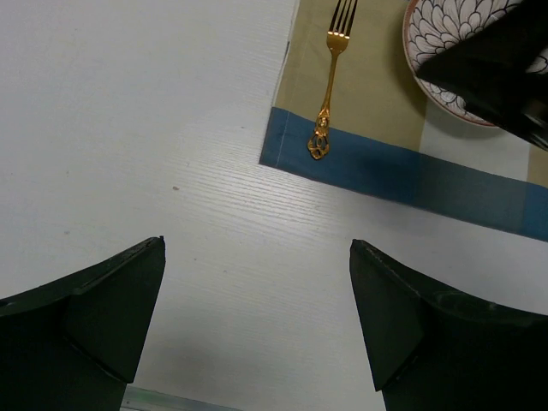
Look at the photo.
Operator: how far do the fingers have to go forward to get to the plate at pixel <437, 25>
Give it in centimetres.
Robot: 36.2 cm in the pointing direction.
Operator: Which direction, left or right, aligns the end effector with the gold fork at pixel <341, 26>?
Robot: Right for the gold fork at pixel <341, 26>.
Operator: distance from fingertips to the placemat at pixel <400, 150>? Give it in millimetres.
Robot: 306 mm from the fingertips.
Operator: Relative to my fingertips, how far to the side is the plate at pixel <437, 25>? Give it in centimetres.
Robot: It comes to 21.5 cm right.
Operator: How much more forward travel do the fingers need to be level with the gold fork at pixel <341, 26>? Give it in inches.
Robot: Close to 13.7 in.
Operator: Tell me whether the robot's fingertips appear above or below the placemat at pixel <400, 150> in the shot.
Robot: In the shot, the robot's fingertips are below the placemat at pixel <400, 150>.
